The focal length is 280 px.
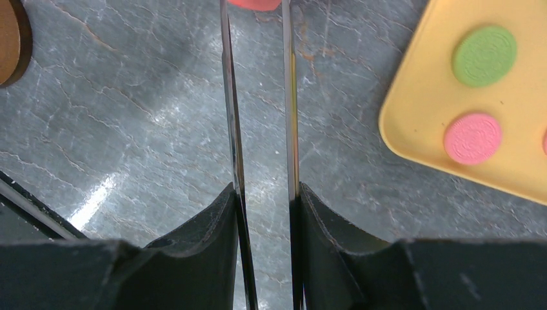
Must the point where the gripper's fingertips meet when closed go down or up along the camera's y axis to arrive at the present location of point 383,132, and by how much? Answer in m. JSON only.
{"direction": "up", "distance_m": 0.037}

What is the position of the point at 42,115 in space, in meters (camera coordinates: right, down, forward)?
(-0.220, -0.039, 0.264)

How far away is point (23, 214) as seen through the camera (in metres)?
0.300

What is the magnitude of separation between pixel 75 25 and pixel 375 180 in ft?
0.982

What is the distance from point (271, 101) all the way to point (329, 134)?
60 mm

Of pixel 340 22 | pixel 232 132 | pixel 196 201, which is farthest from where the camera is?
pixel 196 201

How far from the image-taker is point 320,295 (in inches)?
2.52

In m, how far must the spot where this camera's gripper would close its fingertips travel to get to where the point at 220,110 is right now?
0.124

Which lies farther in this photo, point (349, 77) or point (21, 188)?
point (21, 188)

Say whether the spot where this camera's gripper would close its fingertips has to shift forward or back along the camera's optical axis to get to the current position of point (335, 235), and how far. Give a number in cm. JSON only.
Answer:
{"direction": "back", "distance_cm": 7.0}

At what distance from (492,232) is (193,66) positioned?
321 mm

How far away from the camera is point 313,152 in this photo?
25.6 cm

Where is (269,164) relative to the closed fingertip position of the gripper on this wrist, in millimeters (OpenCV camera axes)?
(-1, -9, 113)

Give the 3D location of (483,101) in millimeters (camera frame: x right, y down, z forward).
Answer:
(175, -45, 228)

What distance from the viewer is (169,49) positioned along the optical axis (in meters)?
0.238

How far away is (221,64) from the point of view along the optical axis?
0.239 m

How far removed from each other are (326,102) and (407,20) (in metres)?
0.089

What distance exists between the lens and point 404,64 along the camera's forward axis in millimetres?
215

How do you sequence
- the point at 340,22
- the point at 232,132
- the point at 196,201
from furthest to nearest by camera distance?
the point at 196,201 → the point at 232,132 → the point at 340,22

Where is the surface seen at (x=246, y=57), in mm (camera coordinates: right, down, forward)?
(-22, -83, 235)

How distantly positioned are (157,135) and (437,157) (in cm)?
25.5

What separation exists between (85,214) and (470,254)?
34.6 cm

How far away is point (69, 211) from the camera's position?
294 millimetres

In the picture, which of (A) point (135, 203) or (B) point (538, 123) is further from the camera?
(A) point (135, 203)

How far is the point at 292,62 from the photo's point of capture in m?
0.234

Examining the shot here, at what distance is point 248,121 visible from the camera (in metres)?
0.252

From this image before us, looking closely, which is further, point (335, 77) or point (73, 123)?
point (73, 123)
